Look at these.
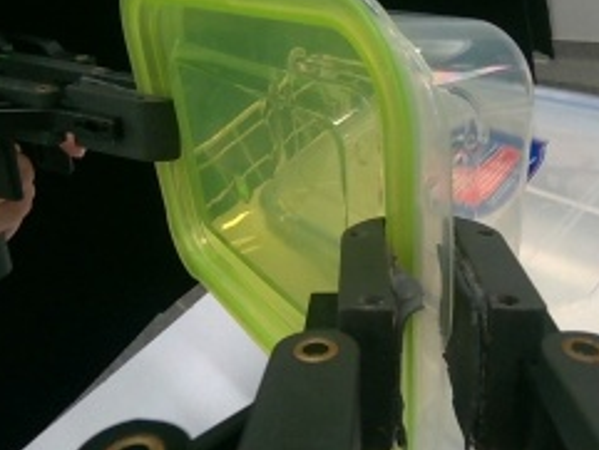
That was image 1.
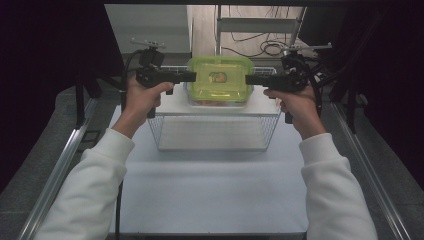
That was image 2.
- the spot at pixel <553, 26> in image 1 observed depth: 2.024m.
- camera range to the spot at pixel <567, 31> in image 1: 1.984m.
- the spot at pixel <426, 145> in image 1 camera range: 0.089m.
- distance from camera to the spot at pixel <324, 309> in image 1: 0.088m.
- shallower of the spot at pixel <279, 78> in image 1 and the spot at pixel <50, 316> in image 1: The spot at pixel <279, 78> in image 1.
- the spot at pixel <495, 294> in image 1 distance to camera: 0.073m.
